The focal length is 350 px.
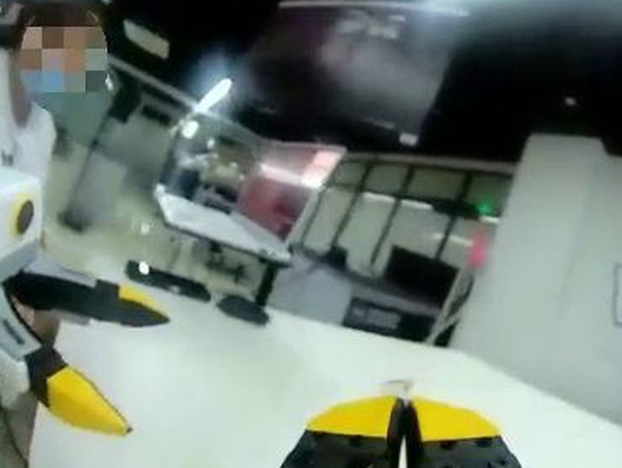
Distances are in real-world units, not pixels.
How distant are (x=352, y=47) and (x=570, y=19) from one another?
197.4 cm

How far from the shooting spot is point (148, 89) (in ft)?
14.666

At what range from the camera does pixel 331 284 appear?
7.852 feet

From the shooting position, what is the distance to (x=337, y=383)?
51.0cm

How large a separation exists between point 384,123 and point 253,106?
367 millimetres

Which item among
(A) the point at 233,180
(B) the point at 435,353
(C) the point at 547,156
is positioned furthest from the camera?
(A) the point at 233,180

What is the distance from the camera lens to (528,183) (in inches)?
104.60

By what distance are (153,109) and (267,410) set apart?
5131mm

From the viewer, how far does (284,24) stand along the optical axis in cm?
87.3

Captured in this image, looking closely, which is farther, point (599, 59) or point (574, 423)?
point (599, 59)

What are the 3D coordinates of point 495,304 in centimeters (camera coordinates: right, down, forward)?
(148.0, 58.8, 257.1)

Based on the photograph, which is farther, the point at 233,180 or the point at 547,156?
the point at 233,180

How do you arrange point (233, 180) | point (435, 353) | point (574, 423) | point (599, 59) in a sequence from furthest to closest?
1. point (233, 180)
2. point (599, 59)
3. point (435, 353)
4. point (574, 423)

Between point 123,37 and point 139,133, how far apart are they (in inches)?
61.89

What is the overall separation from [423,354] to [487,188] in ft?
10.754

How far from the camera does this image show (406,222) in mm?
4362

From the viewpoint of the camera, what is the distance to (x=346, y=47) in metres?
0.747

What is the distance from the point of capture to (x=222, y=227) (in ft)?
2.457

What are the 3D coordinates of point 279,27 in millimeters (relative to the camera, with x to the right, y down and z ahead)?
(-117, -572, 879)

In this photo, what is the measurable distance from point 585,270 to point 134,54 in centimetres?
600.3

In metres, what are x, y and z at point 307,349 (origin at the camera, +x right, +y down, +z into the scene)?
(-0.011, 0.207, 0.618)

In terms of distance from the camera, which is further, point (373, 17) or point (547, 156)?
point (547, 156)

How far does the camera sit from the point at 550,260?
232.3 cm
